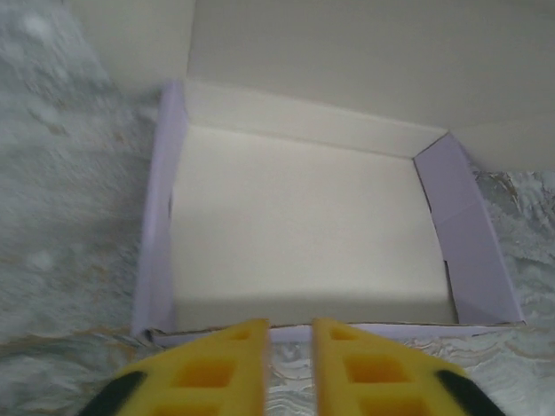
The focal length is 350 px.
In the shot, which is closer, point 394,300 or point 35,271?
point 35,271

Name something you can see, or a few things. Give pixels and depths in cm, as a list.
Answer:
- bench [49,215]: 18.5 cm

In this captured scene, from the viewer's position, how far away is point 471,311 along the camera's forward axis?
223 millimetres

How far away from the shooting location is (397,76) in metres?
0.174

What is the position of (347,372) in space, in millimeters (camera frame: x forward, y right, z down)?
(65, 13, 31)

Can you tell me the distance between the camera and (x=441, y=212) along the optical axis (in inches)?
10.06

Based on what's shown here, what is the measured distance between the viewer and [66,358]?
159 millimetres

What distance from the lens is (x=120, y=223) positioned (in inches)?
7.64

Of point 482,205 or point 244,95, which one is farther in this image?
point 482,205

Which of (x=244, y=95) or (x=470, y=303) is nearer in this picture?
(x=244, y=95)

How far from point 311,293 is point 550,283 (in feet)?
0.671

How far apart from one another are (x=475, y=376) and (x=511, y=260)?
0.104 metres

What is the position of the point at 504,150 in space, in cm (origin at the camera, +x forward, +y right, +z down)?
(24.6, 16.4, -4.2)

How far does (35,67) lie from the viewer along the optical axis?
0.736ft

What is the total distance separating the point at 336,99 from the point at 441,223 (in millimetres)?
126

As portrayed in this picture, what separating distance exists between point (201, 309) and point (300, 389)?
2.64 inches

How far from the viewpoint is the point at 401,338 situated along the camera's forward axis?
20.6 centimetres

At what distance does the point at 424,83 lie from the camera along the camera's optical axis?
179 mm
